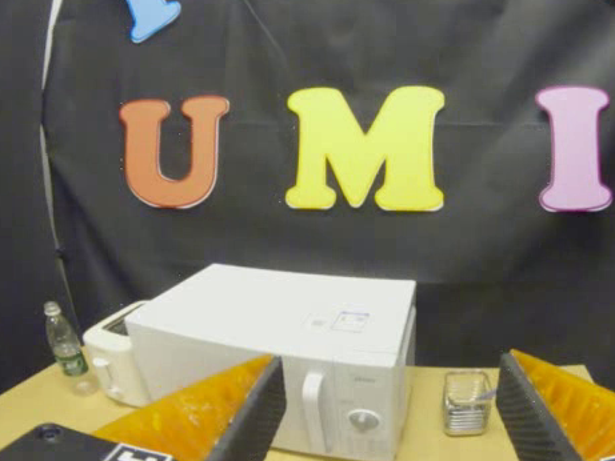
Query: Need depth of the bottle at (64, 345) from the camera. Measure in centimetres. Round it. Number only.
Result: 68
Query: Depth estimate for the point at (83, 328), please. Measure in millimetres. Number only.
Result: 1240
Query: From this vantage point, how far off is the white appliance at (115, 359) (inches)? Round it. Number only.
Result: 26
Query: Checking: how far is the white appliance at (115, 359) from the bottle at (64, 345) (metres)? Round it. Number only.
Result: 0.13
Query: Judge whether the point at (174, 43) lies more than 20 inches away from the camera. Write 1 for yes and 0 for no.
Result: 1
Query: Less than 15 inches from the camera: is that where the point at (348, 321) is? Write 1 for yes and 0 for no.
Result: 0
